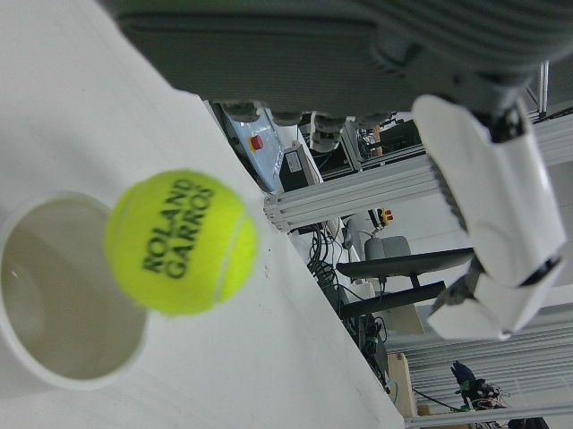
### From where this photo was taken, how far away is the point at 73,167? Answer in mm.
approximately 328mm

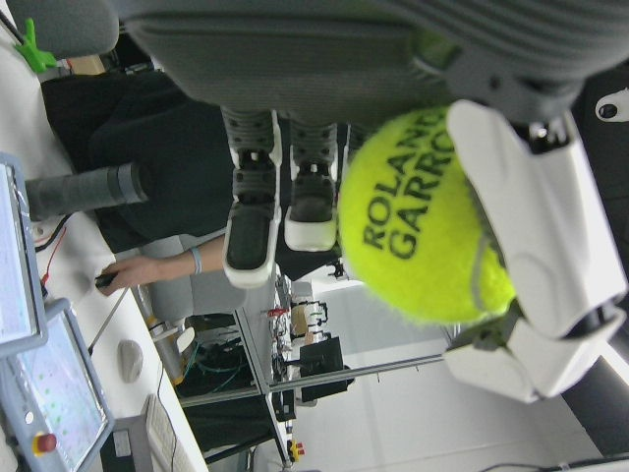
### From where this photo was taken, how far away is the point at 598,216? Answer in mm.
approximately 93mm

